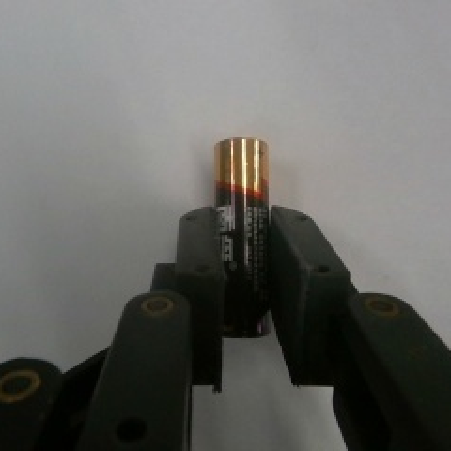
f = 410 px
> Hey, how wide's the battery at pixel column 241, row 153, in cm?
1.1
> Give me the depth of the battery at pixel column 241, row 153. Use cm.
8.9
